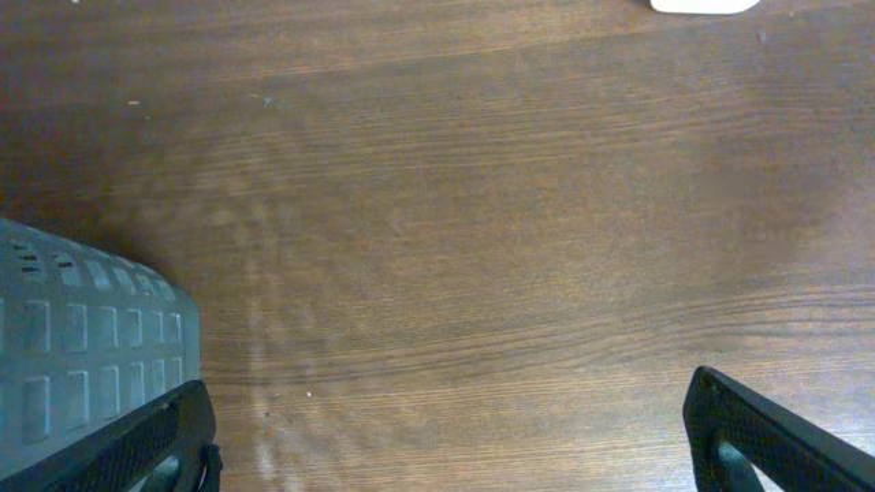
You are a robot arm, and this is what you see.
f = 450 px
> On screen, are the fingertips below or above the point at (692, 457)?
Above
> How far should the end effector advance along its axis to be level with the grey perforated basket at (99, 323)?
5.0 in
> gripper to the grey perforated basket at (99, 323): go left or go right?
Left
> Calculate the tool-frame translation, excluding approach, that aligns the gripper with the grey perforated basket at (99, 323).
7.3 in to the left; 2.8 in down
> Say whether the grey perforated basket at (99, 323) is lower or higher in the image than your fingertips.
Higher
